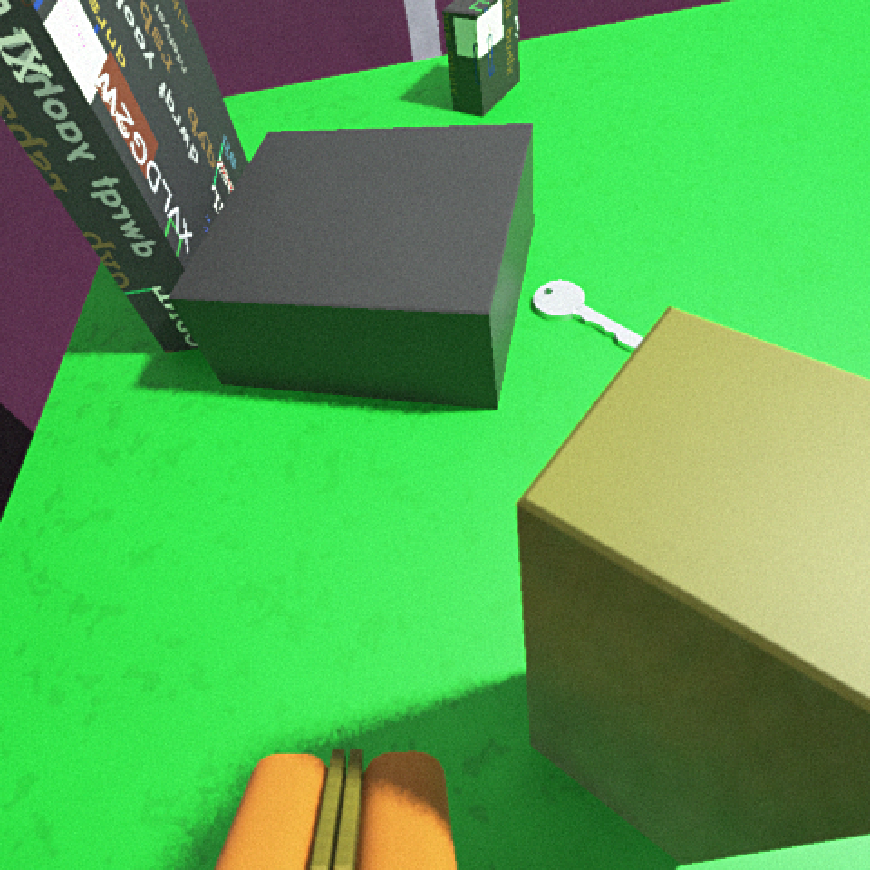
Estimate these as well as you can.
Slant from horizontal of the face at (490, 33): 90°
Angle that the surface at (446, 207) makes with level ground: 0°
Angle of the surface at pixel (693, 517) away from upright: 90°
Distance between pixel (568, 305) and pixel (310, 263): 4.4 inches
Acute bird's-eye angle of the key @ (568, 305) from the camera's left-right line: 38°
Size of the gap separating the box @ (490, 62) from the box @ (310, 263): 3.9 inches
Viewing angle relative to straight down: 35°
